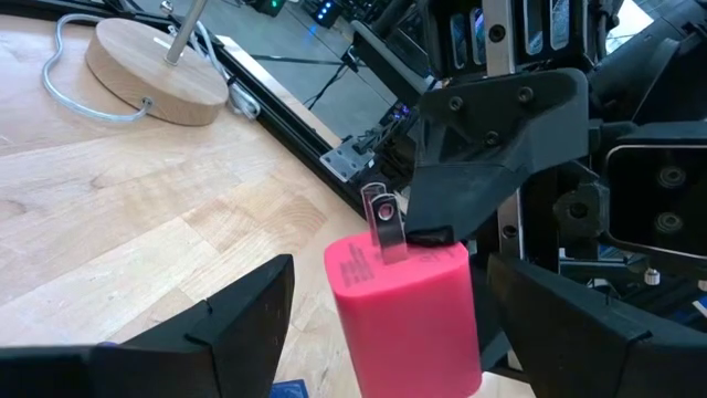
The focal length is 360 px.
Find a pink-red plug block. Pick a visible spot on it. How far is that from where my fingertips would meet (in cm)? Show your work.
Where the fingertips would meet: at (389, 265), depth ≈ 11.0 cm
Pink-red plug block: at (405, 299), depth ≈ 8.2 cm
Forward = object depth − fingertip depth = 8.2 − 11.0 = -2.8 cm
Right of the fingertips ≈ 0.1 cm
Down from the fingertips ≈ 0.3 cm
Distance = √(forward² + right² + down²) = √((-2.8)² + 0.1² + 0.3²) = 2.8 cm
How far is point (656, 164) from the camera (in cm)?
13.3
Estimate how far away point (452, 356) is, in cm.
8.9
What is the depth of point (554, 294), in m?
0.076
